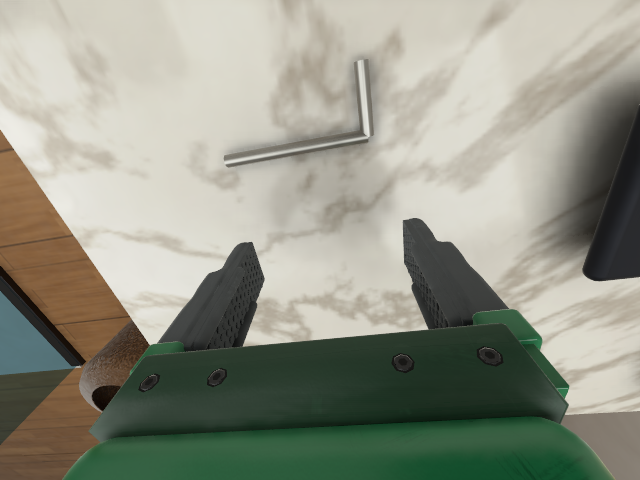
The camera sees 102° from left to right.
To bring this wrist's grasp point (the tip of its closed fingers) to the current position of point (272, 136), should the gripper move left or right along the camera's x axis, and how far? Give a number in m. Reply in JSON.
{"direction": "left", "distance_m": 0.035}

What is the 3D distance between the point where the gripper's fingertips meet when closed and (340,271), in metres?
0.06

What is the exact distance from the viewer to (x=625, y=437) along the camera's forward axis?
126.5cm

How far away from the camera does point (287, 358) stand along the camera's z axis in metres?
0.06

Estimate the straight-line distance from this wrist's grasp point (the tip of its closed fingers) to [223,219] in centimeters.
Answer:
8.7

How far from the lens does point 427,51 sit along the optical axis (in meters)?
0.14

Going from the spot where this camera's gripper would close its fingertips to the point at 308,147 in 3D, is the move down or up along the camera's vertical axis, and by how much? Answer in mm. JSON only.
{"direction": "up", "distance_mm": 63}

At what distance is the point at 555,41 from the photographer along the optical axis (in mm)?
134

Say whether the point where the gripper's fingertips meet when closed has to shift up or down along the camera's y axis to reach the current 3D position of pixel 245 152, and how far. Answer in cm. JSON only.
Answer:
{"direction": "up", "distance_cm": 6.2}

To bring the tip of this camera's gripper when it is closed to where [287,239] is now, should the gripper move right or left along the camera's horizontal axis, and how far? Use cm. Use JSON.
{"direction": "left", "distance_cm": 3.0}

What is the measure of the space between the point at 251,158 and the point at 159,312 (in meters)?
0.17

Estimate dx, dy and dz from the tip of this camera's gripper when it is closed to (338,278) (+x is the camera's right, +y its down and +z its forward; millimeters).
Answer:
(10, 24, 57)

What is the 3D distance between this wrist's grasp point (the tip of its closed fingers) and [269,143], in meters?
0.08

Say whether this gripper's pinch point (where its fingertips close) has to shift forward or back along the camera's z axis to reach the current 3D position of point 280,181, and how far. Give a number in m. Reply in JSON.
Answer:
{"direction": "forward", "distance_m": 0.022}

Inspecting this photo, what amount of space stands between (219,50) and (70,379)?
8.289ft

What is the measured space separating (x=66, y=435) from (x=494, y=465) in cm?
335.6

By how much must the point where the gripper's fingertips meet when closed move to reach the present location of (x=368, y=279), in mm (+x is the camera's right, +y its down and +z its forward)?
(34, 25, 57)

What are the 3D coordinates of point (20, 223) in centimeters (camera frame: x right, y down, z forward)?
(-138.5, -7.6, 119.5)

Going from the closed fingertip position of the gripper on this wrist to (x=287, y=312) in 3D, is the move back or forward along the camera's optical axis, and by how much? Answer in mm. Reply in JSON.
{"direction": "forward", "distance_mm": 77}

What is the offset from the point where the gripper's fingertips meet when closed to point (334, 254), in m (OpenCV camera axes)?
(0.006, 0.004, 0.047)
